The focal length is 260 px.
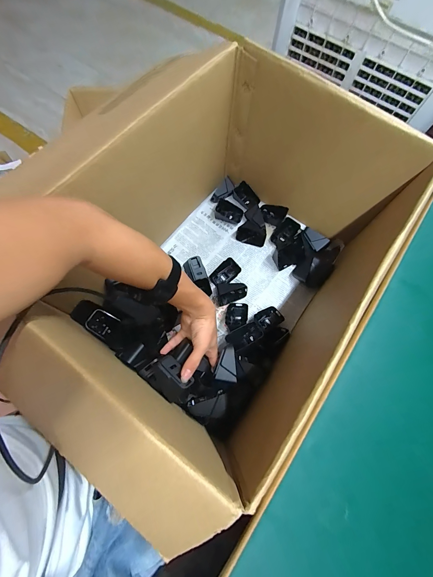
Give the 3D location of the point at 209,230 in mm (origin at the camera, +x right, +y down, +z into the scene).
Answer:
(-18, -155, 698)

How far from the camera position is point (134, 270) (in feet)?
1.086

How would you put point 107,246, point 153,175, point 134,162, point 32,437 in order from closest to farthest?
point 107,246, point 32,437, point 134,162, point 153,175

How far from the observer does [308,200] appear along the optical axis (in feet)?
2.123

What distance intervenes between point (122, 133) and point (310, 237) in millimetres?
468

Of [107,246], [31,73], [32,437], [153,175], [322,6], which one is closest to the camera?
[107,246]

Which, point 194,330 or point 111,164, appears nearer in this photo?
point 111,164

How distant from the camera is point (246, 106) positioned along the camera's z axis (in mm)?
536

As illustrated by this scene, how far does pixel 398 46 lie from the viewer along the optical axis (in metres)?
0.527

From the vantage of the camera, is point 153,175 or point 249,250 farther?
point 249,250

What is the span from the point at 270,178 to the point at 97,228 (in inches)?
19.92

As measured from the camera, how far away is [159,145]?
455 millimetres

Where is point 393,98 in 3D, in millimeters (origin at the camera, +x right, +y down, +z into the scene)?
(405, -433, 598)

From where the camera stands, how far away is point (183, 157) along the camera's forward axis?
0.536 metres

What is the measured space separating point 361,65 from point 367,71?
21mm

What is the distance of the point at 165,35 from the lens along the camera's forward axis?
197.6 cm

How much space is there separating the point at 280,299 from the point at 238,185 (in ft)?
1.079

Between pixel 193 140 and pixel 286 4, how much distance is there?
396 millimetres

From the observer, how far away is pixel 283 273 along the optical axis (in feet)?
2.133

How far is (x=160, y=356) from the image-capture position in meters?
0.470

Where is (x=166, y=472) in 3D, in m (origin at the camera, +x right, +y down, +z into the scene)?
(-0.044, 0.165, 0.234)

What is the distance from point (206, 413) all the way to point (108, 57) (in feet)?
8.687

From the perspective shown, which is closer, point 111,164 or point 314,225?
point 111,164
